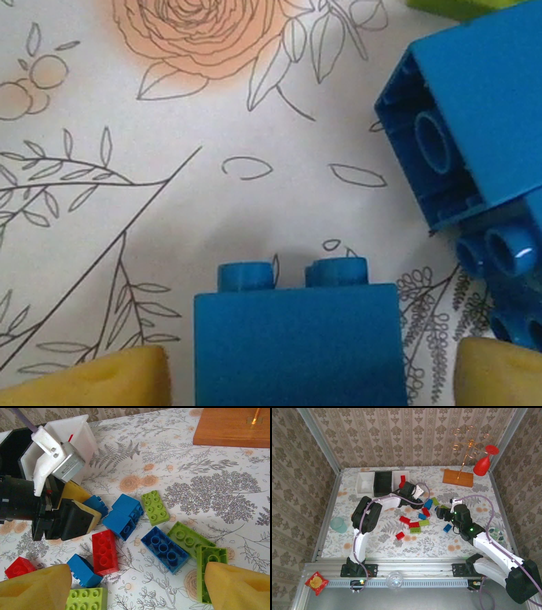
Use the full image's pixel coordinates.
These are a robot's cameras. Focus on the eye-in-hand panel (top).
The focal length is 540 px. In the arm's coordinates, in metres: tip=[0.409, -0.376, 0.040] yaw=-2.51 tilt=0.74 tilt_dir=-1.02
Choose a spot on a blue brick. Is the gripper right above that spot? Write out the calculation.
Blue brick: pixel (300, 393)
Spot straight below the gripper: (312, 369)
Error right in the picture ≈ -0.003 m
Error up in the picture ≈ -0.003 m
Picture right, in the arm's axes = (cos(yaw), sin(yaw)) = (cos(-2.51), sin(-2.51)) = (-0.807, -0.590)
Picture up, in the arm's axes = (-sin(yaw), cos(yaw)) = (0.590, -0.807)
Move = error right · picture right + error up · picture up = -0.003 · (-0.807, -0.590) + (-0.003) · (0.590, -0.807) = (0.001, 0.004) m
Target = tip + move = (0.409, -0.376) + (0.001, 0.004) = (0.410, -0.372) m
Distance to move = √(0.001² + 0.004²) = 0.004 m
Lined up (within 0.02 m)? 0.004 < 0.02, so yes
